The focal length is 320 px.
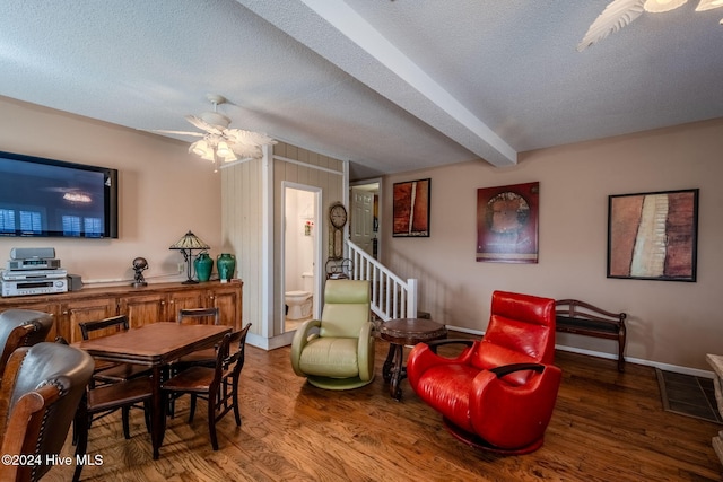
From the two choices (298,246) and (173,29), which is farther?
(298,246)

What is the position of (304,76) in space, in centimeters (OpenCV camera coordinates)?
(-46, -134, 257)

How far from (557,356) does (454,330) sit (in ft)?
4.88

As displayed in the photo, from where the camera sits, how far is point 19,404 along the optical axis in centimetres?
88

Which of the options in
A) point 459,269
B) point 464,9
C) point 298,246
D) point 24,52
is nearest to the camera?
point 464,9

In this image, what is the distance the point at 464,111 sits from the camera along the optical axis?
10.3ft

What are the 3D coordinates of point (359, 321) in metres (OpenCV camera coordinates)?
(-0.02, 0.87, 3.43)

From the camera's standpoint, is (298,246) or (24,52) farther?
(298,246)

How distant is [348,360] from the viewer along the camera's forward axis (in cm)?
291

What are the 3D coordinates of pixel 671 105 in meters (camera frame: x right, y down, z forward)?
(2.99, -1.31, 3.05)

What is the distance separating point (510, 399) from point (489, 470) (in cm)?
45

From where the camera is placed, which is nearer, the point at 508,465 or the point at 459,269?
the point at 508,465

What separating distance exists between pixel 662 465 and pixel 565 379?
1359 millimetres

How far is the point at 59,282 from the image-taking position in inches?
122

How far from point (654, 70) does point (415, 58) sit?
74.0 inches

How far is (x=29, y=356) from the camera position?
119 cm

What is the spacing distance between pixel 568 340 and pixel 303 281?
14.5ft

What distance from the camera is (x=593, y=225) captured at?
4.07 m

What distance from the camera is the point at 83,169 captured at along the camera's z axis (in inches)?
139

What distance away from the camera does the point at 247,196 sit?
440 centimetres

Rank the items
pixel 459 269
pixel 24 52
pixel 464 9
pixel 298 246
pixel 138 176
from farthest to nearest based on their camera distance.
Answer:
pixel 298 246 > pixel 459 269 > pixel 138 176 > pixel 24 52 > pixel 464 9

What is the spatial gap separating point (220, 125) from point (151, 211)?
6.91 feet

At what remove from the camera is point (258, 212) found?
4.25 metres
